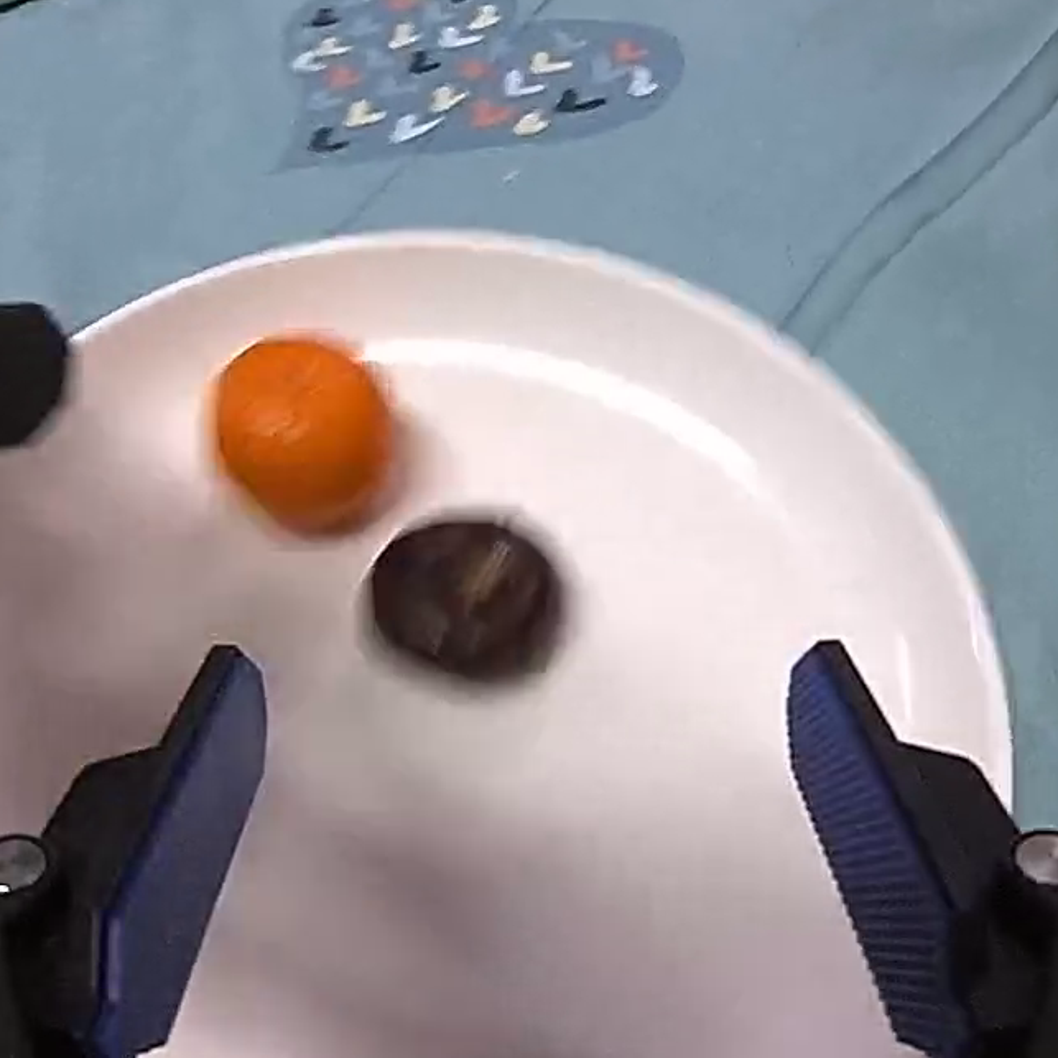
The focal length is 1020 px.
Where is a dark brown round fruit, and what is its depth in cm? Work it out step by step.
Location: (468, 596)
Edges: (373, 564), (559, 626)
Apparent size = √((559 − 373)² + (626 − 564)²) = 196 px
Physical size ≈ 4.2 cm
Distance = focal length × physical size ÷ apparent size = 1020 × 4.2 ÷ 196 = 21.9 cm
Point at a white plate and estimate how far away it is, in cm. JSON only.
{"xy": [532, 1019], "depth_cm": 17.3}
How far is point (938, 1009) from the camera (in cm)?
6.7
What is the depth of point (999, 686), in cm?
18.5
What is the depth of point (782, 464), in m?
0.236
